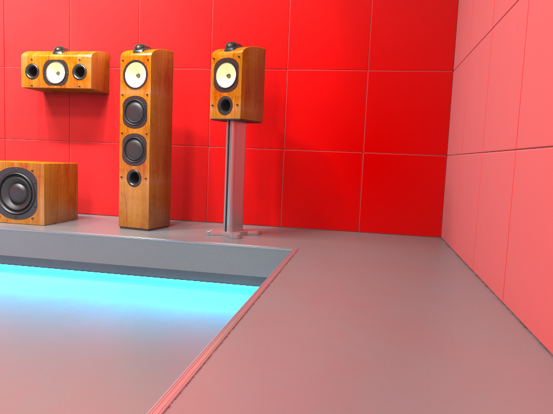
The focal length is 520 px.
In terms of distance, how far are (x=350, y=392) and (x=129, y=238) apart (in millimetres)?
1925

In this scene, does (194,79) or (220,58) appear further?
(194,79)

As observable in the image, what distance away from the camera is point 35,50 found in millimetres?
3537

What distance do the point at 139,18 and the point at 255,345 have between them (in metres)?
2.81

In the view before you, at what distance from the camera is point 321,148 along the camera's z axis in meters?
3.25

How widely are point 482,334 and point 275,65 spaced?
2317 millimetres

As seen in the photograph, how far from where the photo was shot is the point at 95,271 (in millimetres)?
2949

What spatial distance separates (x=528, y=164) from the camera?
1.51m

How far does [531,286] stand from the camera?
141cm

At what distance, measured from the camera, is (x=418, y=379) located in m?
1.06

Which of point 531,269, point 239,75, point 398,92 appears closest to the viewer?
point 531,269

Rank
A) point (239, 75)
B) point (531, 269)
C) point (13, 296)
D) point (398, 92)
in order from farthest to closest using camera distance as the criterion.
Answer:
point (398, 92) > point (239, 75) > point (13, 296) > point (531, 269)

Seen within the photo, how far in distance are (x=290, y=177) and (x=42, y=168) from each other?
1472 millimetres

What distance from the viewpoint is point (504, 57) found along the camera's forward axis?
1.87 metres

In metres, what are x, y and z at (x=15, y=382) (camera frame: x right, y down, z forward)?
(-0.77, 0.52, 1.52)

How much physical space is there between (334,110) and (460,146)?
857mm

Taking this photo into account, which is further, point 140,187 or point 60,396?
point 140,187

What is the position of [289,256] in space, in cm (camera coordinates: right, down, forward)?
(6, 22, 233)

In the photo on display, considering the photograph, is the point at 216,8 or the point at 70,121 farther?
the point at 70,121

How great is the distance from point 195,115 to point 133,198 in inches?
29.9

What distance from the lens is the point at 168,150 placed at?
3.06m

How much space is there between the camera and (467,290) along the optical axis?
184 cm

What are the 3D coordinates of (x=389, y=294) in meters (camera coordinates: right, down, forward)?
(0.38, 0.30, 1.74)
